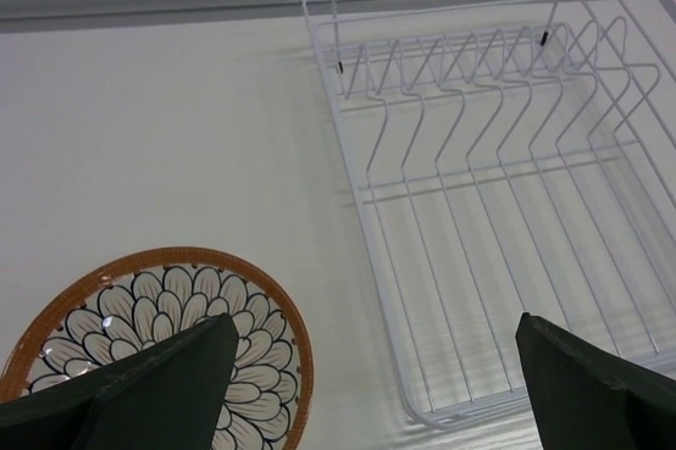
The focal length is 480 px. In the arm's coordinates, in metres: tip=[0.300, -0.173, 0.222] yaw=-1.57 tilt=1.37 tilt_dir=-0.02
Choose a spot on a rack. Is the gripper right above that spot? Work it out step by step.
Rack: at (538, 170)
Going straight down, the gripper lands at: (356, 441)
Gap right in the image ≈ 0.166 m
Gap up in the image ≈ 0.245 m
Image right, in the arm's axes = (cos(yaw), sin(yaw)) = (cos(-1.57), sin(-1.57)) = (0.001, -1.000)
Image up, in the arm's axes = (-sin(yaw), cos(yaw)) = (1.000, 0.001)
Move = gap right * image right + gap up * image up = 0.166 * (0.001, -1.000) + 0.245 * (1.000, 0.001) = (0.245, -0.166) m
Goal = tip + move = (0.300, -0.173) + (0.245, -0.166) = (0.545, -0.339) m
Length of the move = sqrt(0.245^2 + (-0.166)^2) = 0.296 m
Lined up (within 0.02 m)? 0.296 >= 0.02, so no
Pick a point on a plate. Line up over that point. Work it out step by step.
Plate: at (144, 296)
Going straight down, the gripper lands at: (356, 441)
Gap right in the image ≈ -0.165 m
Gap up in the image ≈ 0.101 m
Image right, in the arm's axes = (cos(yaw), sin(yaw)) = (cos(-1.57), sin(-1.57)) = (0.001, -1.000)
Image up, in the arm's axes = (-sin(yaw), cos(yaw)) = (1.000, 0.001)
Move = gap right * image right + gap up * image up = -0.165 * (0.001, -1.000) + 0.101 * (1.000, 0.001) = (0.101, 0.165) m
Goal = tip + move = (0.300, -0.173) + (0.101, 0.165) = (0.401, -0.008) m
Length of the move = sqrt(0.101^2 + 0.165^2) = 0.193 m
Lined up already (within 0.02 m)? 0.193 >= 0.02, so no
